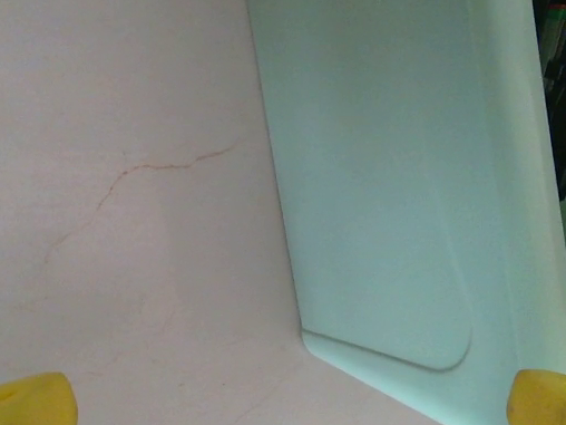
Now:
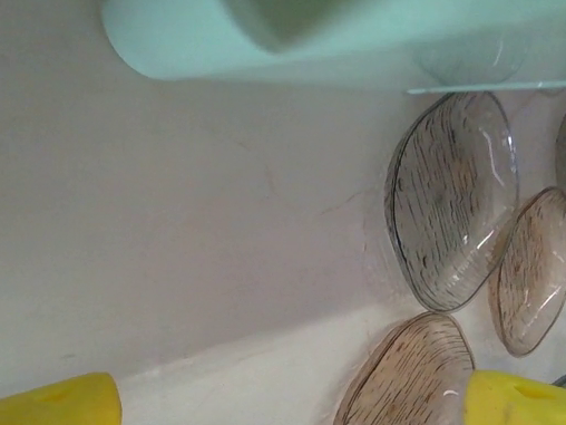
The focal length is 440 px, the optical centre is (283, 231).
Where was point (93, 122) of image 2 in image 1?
[299, 387]
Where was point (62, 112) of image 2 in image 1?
[286, 387]
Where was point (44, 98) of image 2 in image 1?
[278, 383]
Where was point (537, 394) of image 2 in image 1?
on the gripper
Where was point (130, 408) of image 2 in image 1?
out of view
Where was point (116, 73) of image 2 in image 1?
[308, 356]
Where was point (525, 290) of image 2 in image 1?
out of view
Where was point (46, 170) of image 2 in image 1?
[281, 420]
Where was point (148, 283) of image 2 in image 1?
out of view
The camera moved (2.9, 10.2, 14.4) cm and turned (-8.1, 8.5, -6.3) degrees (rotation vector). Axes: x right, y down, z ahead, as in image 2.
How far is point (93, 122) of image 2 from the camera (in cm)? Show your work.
Match in image 1: (299, 387)
Lens distortion: small
With the camera's turn undone = (299, 387) rotated by (8.1, -8.5, 6.3) degrees = (221, 318)
Disparity in y = 318 - 122 = 196 px
Pixels from centre = 318 - 231 = 87 px
Depth = (focal length * move down - pixels from centre * move ahead) / disparity = (440 * 10.2 - 87 * 14.4) / 196 = (4488 - 1252.8) / 196 = 3235.2 / 196 = 16.5 cm
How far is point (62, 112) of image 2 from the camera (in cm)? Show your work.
Match in image 1: (286, 387)
Lens distortion: small
With the camera's turn undone = (286, 387) rotated by (8.1, -8.5, 6.3) degrees = (208, 317)
Disparity in y = 317 - 112 = 205 px
Pixels from centre = 317 - 231 = 86 px
Depth = (focal length * move down - pixels from centre * move ahead) / disparity = (440 * 10.2 - 86 * 14.4) / 205 = (4488 - 1238.4) / 205 = 3249.6 / 205 = 15.9 cm
